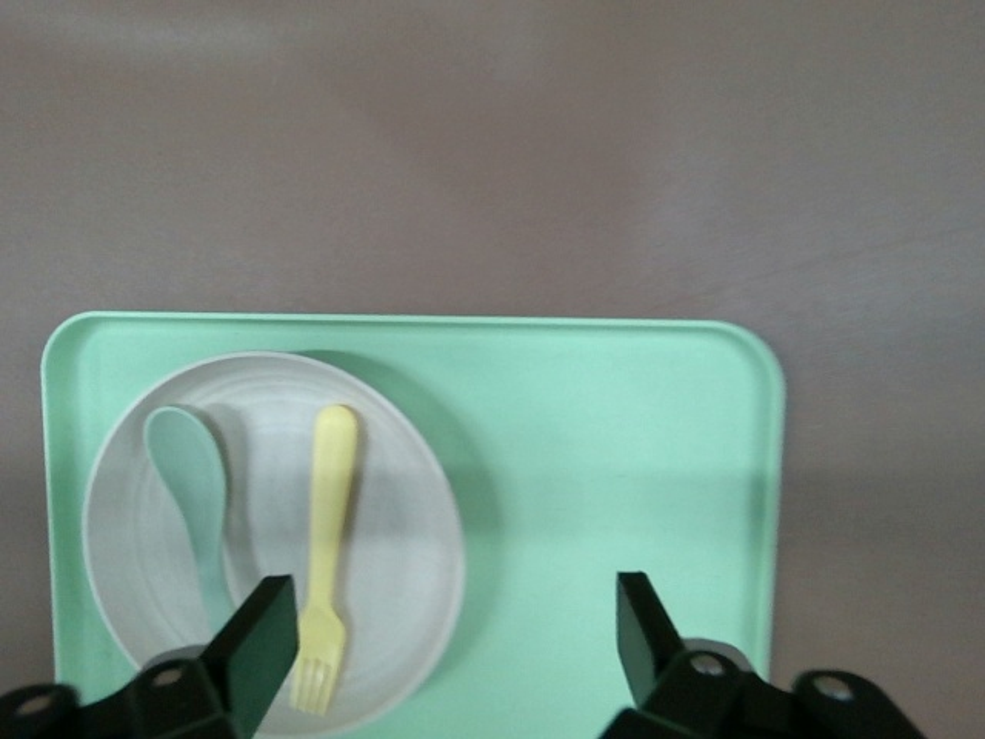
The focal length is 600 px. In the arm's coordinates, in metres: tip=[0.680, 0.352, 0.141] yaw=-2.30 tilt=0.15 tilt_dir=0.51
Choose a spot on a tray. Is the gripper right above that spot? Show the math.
Tray: pixel (604, 447)
Going straight down, the gripper lands at: (511, 472)
Offset right in the image ≈ 0.046 m
Offset up in the image ≈ 0.013 m
Image right, in the arm's axes = (cos(yaw), sin(yaw)) = (cos(-2.30), sin(-2.30)) = (-0.666, -0.746)
Image up, in the arm's axes = (-sin(yaw), cos(yaw)) = (0.746, -0.666)
Move = offset right * image right + offset up * image up = 0.046 * (-0.666, -0.746) + 0.013 * (0.746, -0.666) = (-0.021, -0.043) m
Goal = tip + move = (0.680, 0.352) + (-0.021, -0.043) = (0.659, 0.309) m
Distance to move = sqrt((-0.021)^2 + (-0.043)^2) = 0.048 m
Lined up (within 0.02 m)? 0.048 >= 0.02, so no
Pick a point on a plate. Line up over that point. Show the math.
Plate: pixel (402, 568)
Going straight down, the gripper lands at: (511, 472)
Offset right in the image ≈ -0.057 m
Offset up in the image ≈ -0.051 m
Image right, in the arm's axes = (cos(yaw), sin(yaw)) = (cos(-2.30), sin(-2.30)) = (-0.666, -0.746)
Image up, in the arm's axes = (-sin(yaw), cos(yaw)) = (0.746, -0.666)
Move = offset right * image right + offset up * image up = -0.057 * (-0.666, -0.746) + (-0.051) * (0.746, -0.666) = (0.000, 0.076) m
Goal = tip + move = (0.680, 0.352) + (0.000, 0.076) = (0.680, 0.428) m
Distance to move = sqrt(0.000^2 + 0.076^2) = 0.076 m
Lined up before moving (within 0.02 m)? 0.076 >= 0.02, so no
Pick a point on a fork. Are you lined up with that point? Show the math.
Fork: pixel (336, 424)
Going straight down, the gripper lands at: (511, 472)
Offset right in the image ≈ -0.086 m
Offset up in the image ≈ 0.026 m
Image right, in the arm's axes = (cos(yaw), sin(yaw)) = (cos(-2.30), sin(-2.30)) = (-0.666, -0.746)
Image up, in the arm's axes = (-sin(yaw), cos(yaw)) = (0.746, -0.666)
Move = offset right * image right + offset up * image up = -0.086 * (-0.666, -0.746) + 0.026 * (0.746, -0.666) = (0.077, 0.047) m
Goal = tip + move = (0.680, 0.352) + (0.077, 0.047) = (0.757, 0.399) m
Distance to move = sqrt(0.077^2 + 0.047^2) = 0.090 m
Lined up (within 0.02 m)? 0.090 >= 0.02, so no
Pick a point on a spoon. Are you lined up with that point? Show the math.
Spoon: pixel (182, 447)
Going straight down, the gripper lands at: (511, 472)
Offset right in the image ≈ -0.163 m
Offset up in the image ≈ 0.015 m
Image right, in the arm's axes = (cos(yaw), sin(yaw)) = (cos(-2.30), sin(-2.30)) = (-0.666, -0.746)
Image up, in the arm's axes = (-sin(yaw), cos(yaw)) = (0.746, -0.666)
Move = offset right * image right + offset up * image up = -0.163 * (-0.666, -0.746) + 0.015 * (0.746, -0.666) = (0.120, 0.112) m
Goal = tip + move = (0.680, 0.352) + (0.120, 0.112) = (0.800, 0.464) m
Distance to move = sqrt(0.120^2 + 0.112^2) = 0.164 m
Lined up (within 0.02 m)? 0.164 >= 0.02, so no
